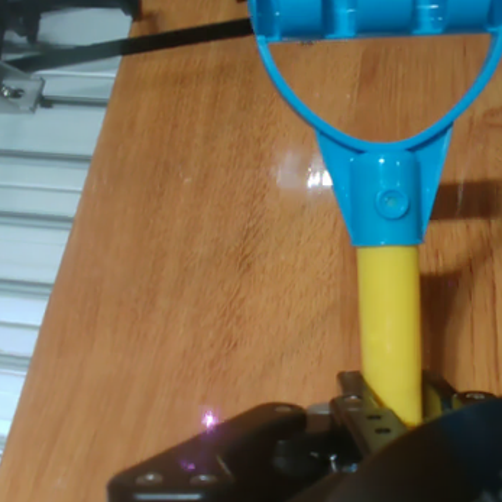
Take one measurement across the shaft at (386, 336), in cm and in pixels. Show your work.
Actual size ~ 1.6 cm
Edges: (361, 337), (422, 335)
Apparent size = sqrt((422 - 361)**2 + (337 - 335)**2) = 61 px
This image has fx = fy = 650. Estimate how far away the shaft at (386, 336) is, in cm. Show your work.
Depth = focal length * actual size / apparent size = 650 * 1.6 / 61 = 17.0 cm
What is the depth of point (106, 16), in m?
0.468
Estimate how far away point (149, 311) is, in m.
0.370
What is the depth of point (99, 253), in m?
0.390
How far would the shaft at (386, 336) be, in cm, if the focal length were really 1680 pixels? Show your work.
Depth = focal length * actual size / apparent size = 1680 * 1.6 / 61 = 44.1 cm
